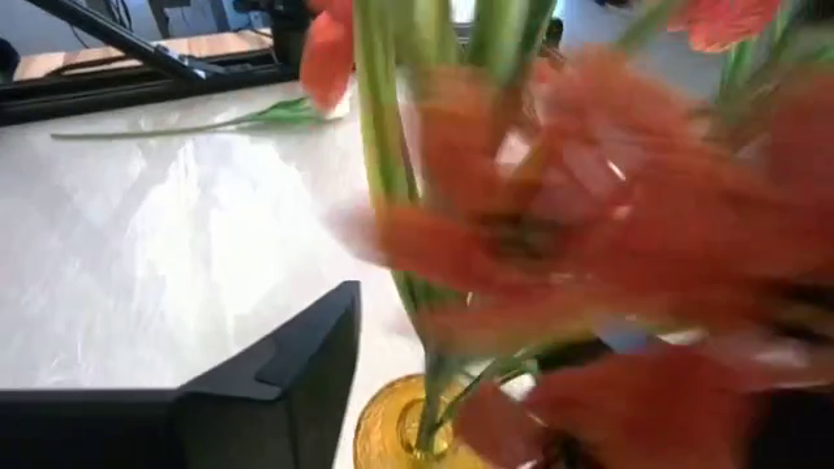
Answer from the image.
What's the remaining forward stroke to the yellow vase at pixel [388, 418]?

Something like 6.4 cm.

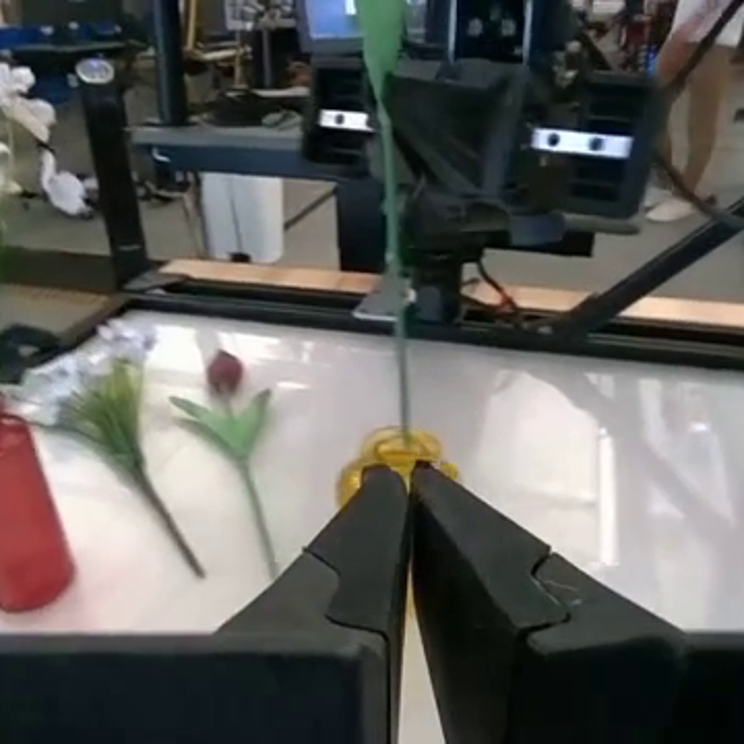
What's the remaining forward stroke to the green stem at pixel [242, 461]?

Something like 37.4 cm.

